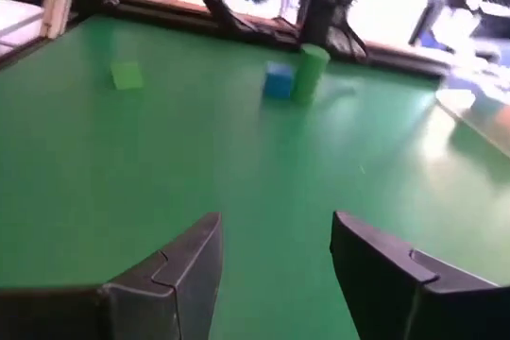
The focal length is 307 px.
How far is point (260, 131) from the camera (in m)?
0.32
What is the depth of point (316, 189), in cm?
26.5
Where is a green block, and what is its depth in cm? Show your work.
Pixel: (128, 74)
Endpoints: (112, 76), (141, 73)
Apparent size = sqrt((141 - 112)^2 + (76 - 73)^2) = 29 px
Actual size: about 3.1 cm
Depth = focal length * actual size / apparent size = 307 * 3.1 / 29 = 32.8 cm
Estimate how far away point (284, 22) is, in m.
0.53
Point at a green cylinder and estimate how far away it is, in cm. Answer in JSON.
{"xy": [310, 72], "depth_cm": 35.0}
